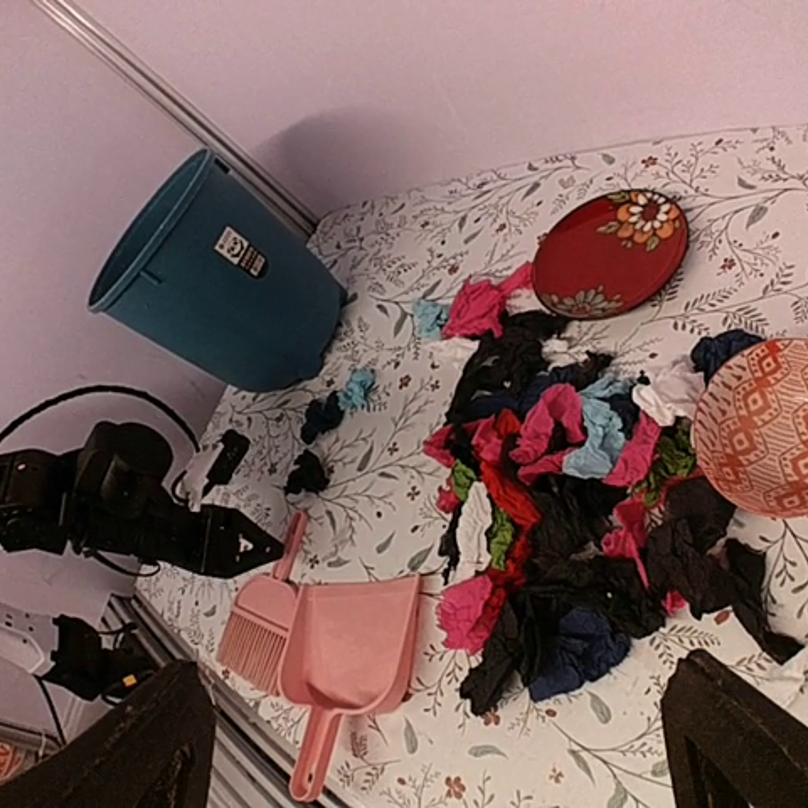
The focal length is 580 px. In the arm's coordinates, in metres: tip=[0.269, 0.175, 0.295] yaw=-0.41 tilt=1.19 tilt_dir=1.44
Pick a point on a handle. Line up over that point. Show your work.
Handle: pixel (310, 775)
Spot straight below the gripper: (716, 721)
Error right in the image ≈ -0.307 m
Error up in the image ≈ -0.014 m
Image right, in the arm's axes = (cos(yaw), sin(yaw)) = (cos(-0.41), sin(-0.41)) = (0.917, -0.399)
Image up, in the arm's axes = (-sin(yaw), cos(yaw)) = (0.399, 0.917)
Move = error right * image right + error up * image up = -0.307 * (0.917, -0.399) + (-0.014) * (0.399, 0.917) = (-0.287, 0.110) m
Goal = tip + move = (0.269, 0.175) + (-0.287, 0.110) = (-0.018, 0.285) m
Distance to move = sqrt((-0.287)^2 + 0.110^2) = 0.307 m
Lined up before the move (within 0.02 m)? 0.307 >= 0.02, so no
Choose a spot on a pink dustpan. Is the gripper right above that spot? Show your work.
Pink dustpan: pixel (347, 664)
Spot straight below the gripper: (716, 721)
Error right in the image ≈ -0.297 m
Error up in the image ≈ 0.088 m
Image right, in the arm's axes = (cos(yaw), sin(yaw)) = (cos(-0.41), sin(-0.41)) = (0.917, -0.399)
Image up, in the arm's axes = (-sin(yaw), cos(yaw)) = (0.399, 0.917)
Move = error right * image right + error up * image up = -0.297 * (0.917, -0.399) + 0.088 * (0.399, 0.917) = (-0.237, 0.199) m
Goal = tip + move = (0.269, 0.175) + (-0.237, 0.199) = (0.032, 0.374) m
Distance to move = sqrt((-0.237)^2 + 0.199^2) = 0.309 m
Lined up (within 0.02 m)? 0.309 >= 0.02, so no
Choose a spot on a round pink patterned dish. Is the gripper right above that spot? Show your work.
Round pink patterned dish: pixel (788, 416)
Spot straight below the gripper: (716, 721)
Error right in the image ≈ 0.098 m
Error up in the image ≈ 0.174 m
Image right, in the arm's axes = (cos(yaw), sin(yaw)) = (cos(-0.41), sin(-0.41)) = (0.917, -0.399)
Image up, in the arm's axes = (-sin(yaw), cos(yaw)) = (0.399, 0.917)
Move = error right * image right + error up * image up = 0.098 * (0.917, -0.399) + 0.174 * (0.399, 0.917) = (0.159, 0.120) m
Goal = tip + move = (0.269, 0.175) + (0.159, 0.120) = (0.428, 0.295) m
Distance to move = sqrt(0.159^2 + 0.120^2) = 0.199 m
Lined up (within 0.02 m)? 0.199 >= 0.02, so no
